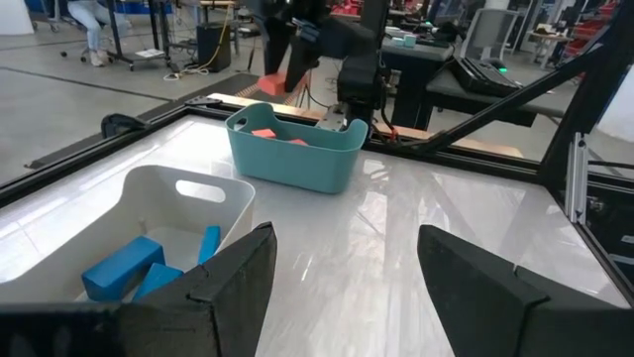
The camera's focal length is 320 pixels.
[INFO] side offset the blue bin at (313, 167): 0.021 m to the left.
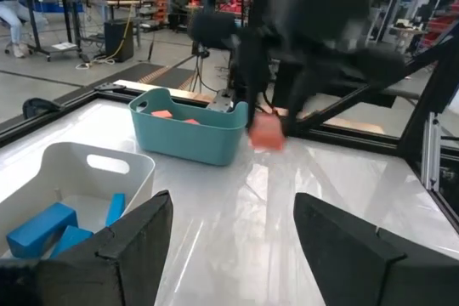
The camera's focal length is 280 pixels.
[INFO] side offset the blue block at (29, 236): 0.195 m to the left.
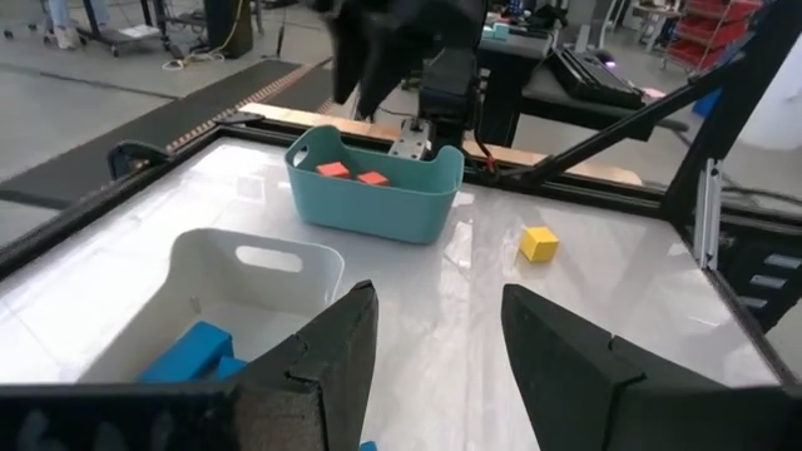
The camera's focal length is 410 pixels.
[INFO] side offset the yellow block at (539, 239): 0.151 m to the right.
